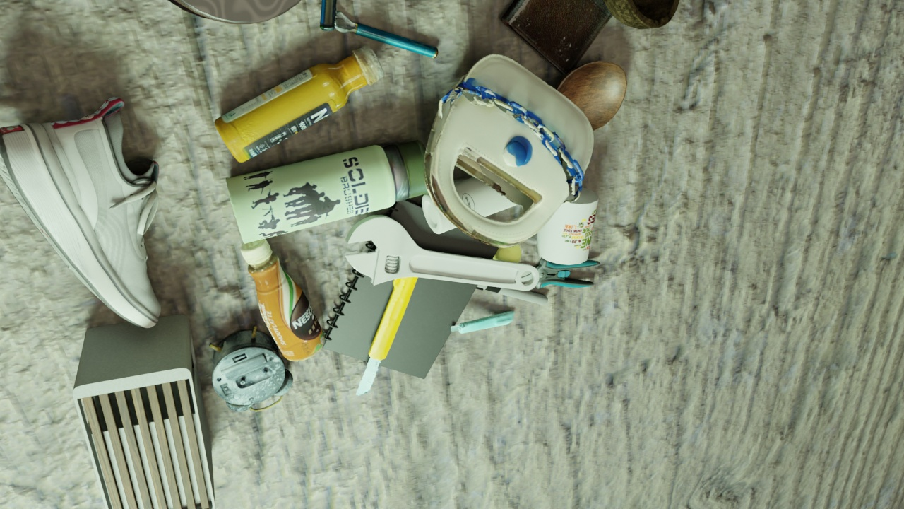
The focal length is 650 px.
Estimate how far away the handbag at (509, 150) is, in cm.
75.0
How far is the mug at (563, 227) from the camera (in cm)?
89.5
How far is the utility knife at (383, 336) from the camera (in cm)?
86.8
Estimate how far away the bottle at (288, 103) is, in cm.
70.7
